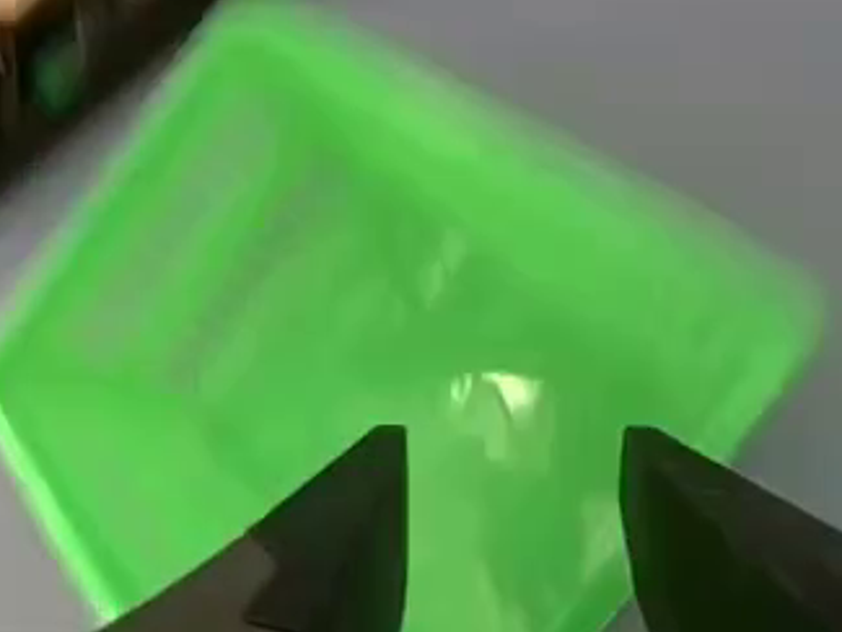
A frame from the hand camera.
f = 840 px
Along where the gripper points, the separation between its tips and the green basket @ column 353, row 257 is 124 millimeters.
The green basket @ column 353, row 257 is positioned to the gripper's left.
